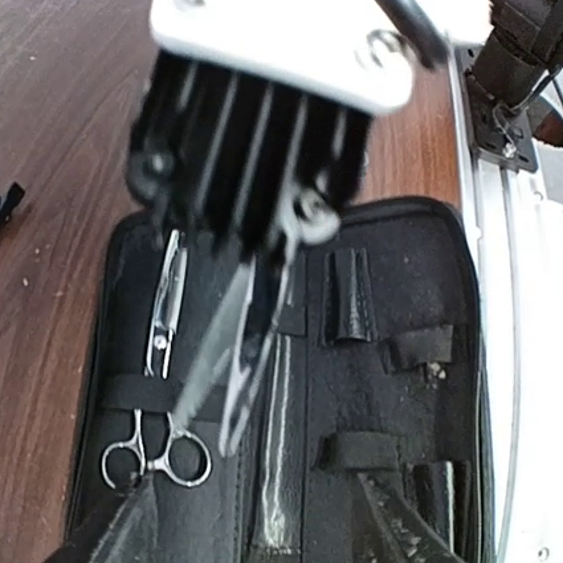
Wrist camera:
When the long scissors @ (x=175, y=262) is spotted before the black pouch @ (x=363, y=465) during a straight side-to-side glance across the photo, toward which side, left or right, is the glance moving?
Right
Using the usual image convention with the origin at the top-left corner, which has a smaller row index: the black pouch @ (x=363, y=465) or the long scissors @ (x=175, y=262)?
The long scissors
